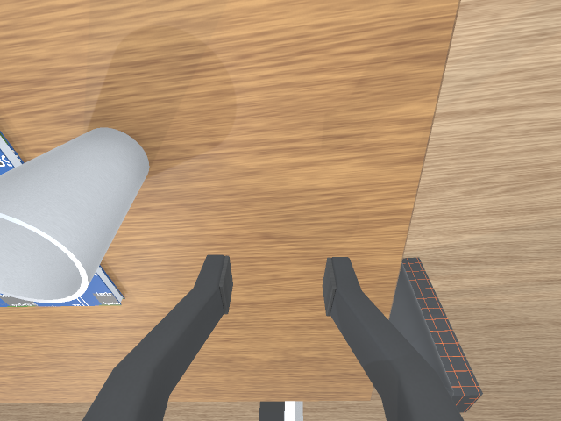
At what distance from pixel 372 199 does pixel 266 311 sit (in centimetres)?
19.9

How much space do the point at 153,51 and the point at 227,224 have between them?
14.1 cm

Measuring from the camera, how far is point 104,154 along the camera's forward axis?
17.0cm

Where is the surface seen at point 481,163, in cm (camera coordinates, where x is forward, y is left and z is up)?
(106.9, -78.1, 18.2)

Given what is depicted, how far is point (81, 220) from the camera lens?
0.443 feet

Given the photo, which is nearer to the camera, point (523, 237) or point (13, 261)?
point (13, 261)

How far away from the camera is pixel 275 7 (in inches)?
5.87

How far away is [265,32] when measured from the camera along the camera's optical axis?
15.7cm

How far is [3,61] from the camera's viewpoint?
0.171 m

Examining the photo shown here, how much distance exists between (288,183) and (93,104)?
146 mm

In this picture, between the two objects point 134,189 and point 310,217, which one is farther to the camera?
point 310,217

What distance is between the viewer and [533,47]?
82.3 centimetres

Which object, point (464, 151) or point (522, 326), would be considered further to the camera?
point (522, 326)

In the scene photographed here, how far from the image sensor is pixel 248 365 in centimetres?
44.2

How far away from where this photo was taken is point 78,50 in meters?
0.165

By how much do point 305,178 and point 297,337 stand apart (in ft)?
0.843

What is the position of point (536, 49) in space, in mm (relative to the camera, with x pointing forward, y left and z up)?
(826, -766, 482)
